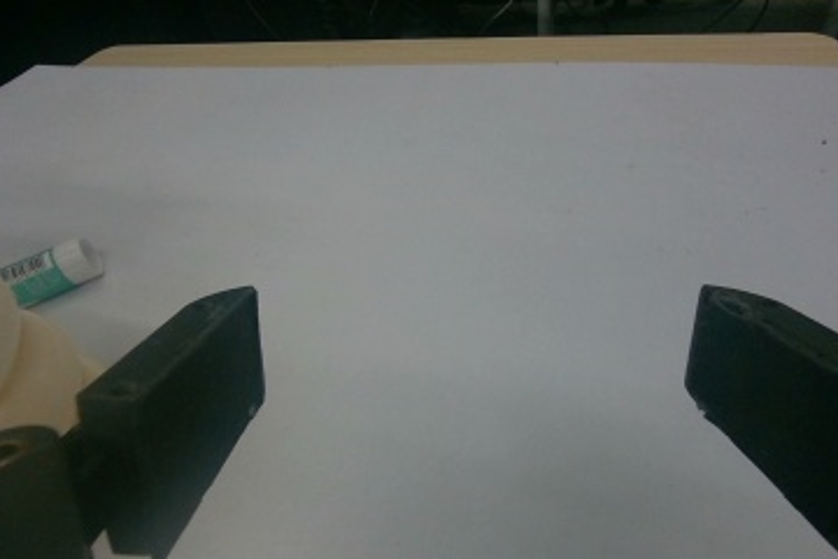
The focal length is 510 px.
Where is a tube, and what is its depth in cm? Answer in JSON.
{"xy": [47, 273], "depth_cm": 28.6}
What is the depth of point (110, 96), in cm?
49.2
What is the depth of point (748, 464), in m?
0.18
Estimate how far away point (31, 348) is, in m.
0.18
